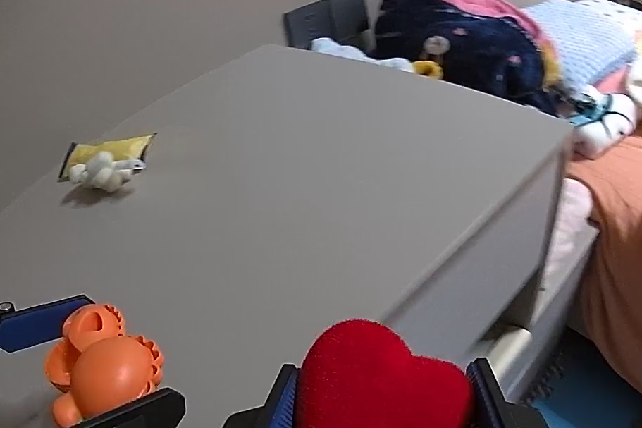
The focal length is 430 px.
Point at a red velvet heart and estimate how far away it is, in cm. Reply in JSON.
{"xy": [380, 415], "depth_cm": 10.1}
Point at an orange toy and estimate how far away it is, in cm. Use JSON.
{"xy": [102, 368], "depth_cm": 13.0}
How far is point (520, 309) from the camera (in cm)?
55.6
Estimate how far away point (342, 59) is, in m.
0.505
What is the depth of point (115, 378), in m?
0.130
